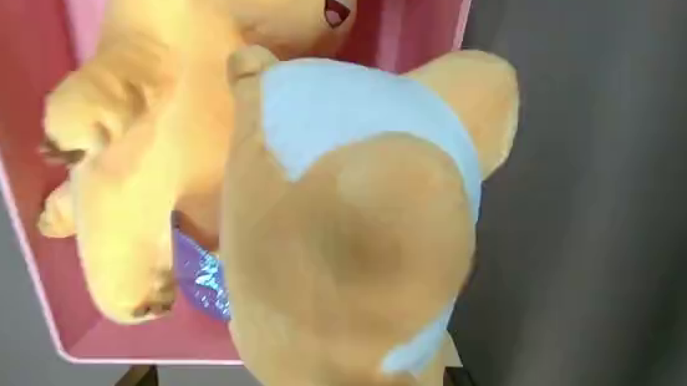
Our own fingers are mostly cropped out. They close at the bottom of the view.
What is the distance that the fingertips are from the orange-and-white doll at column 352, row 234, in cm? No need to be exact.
Looks like 5cm.
